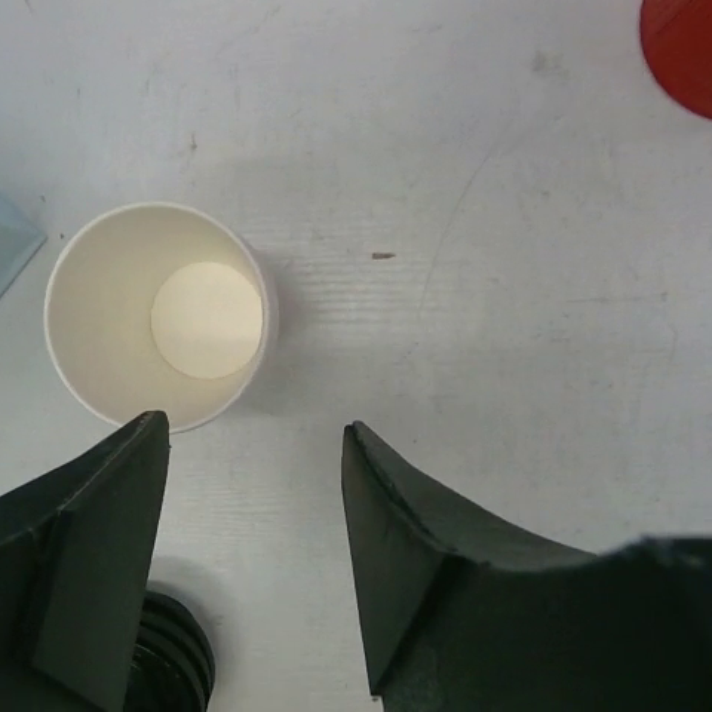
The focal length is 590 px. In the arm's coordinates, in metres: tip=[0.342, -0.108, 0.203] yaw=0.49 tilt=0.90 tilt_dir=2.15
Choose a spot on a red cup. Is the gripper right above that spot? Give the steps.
Red cup: at (696, 40)
Spot straight below the gripper: (305, 395)
Offset right in the picture ≈ 0.181 m
Offset up in the picture ≈ 0.164 m
Picture right, in the arm's axes = (cos(yaw), sin(yaw)) = (cos(0.49), sin(0.49)) = (0.882, 0.471)
Picture up, in the arm's axes = (-sin(yaw), cos(yaw)) = (-0.471, 0.882)
Move = offset right × picture right + offset up × picture up = 0.181 × (0.882, 0.471) + 0.164 × (-0.471, 0.882) = (0.082, 0.230) m
Target = tip + move = (0.342, -0.108) + (0.082, 0.230) = (0.424, 0.122) m
Distance to move = √(0.082² + 0.230²) = 0.244 m
Lined up (within 0.02 m)? 0.244 ≥ 0.02, so no
